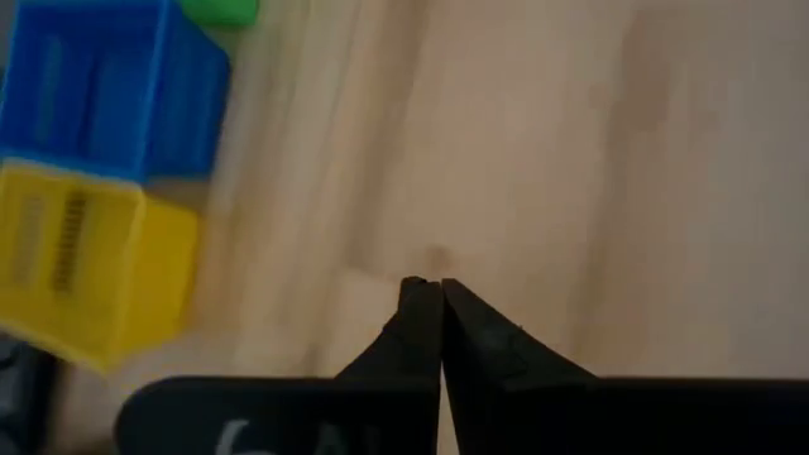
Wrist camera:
In the eye-in-hand camera, the up/down gap between the gripper's aim and the blue basket seen at [119, 71] is 7 centimetres up.
Judging by eye, the yellow basket seen at [99, 244] is 33 centimetres from the camera.
To reach the blue basket seen at [119, 71], the hand has to go left.
The arm's lateral step to align the jaws with the yellow basket seen at [99, 244] is 27 centimetres to the left.
